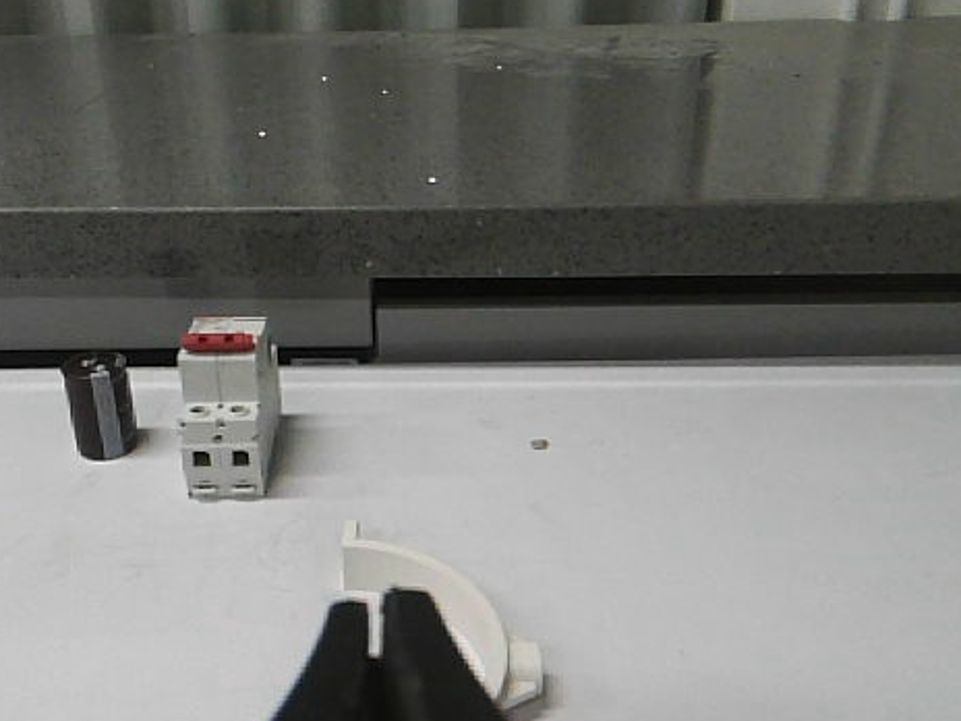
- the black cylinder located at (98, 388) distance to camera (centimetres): 48
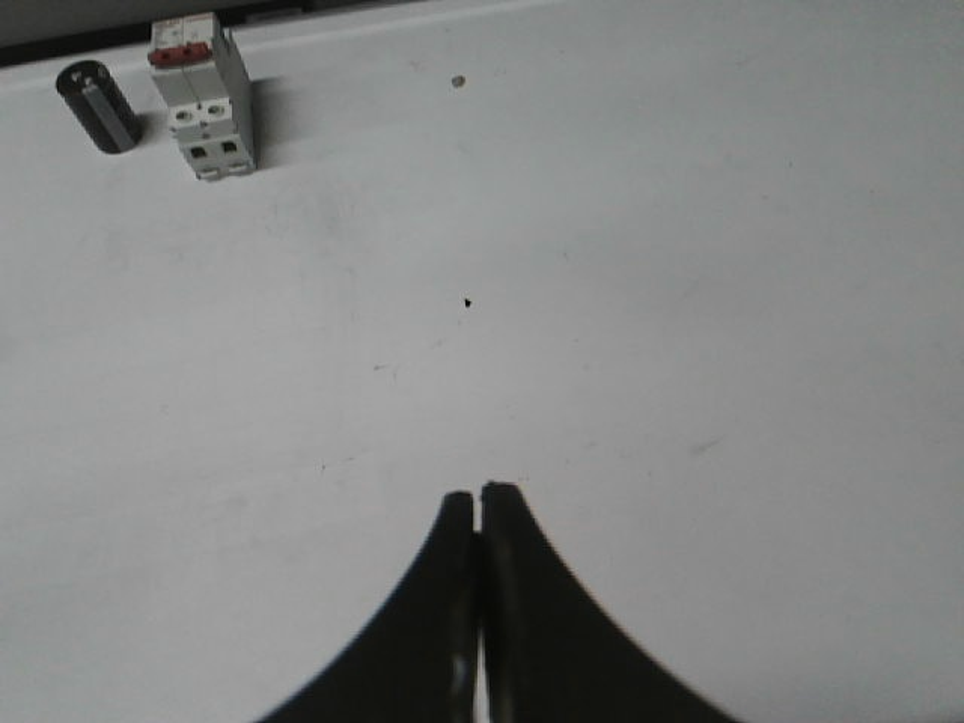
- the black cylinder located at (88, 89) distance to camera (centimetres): 42
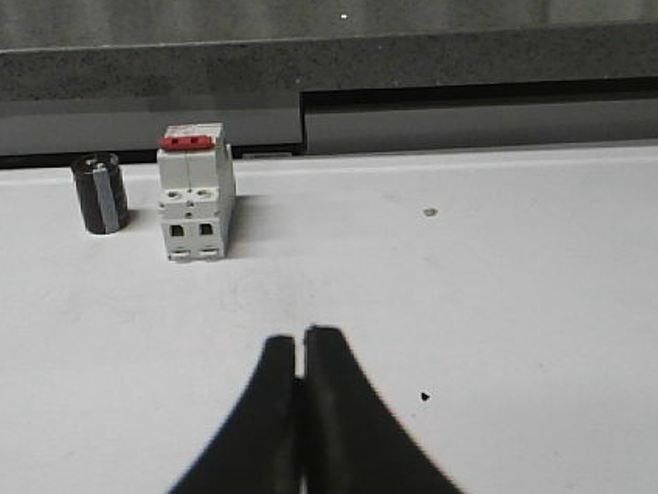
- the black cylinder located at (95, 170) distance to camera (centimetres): 48
